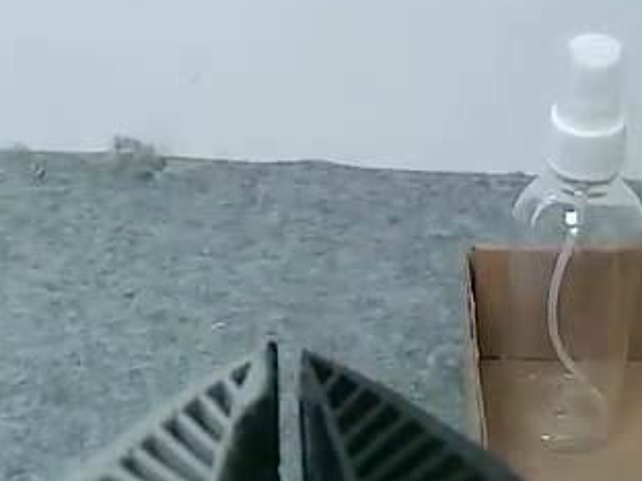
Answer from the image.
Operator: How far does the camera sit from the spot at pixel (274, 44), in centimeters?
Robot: approximately 48.2 cm
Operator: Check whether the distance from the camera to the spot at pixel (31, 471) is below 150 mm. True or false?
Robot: false
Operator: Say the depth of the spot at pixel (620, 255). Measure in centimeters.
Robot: approximately 29.0 cm
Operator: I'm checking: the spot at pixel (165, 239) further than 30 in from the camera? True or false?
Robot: false
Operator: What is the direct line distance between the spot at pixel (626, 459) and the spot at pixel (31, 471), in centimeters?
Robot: approximately 20.6 cm
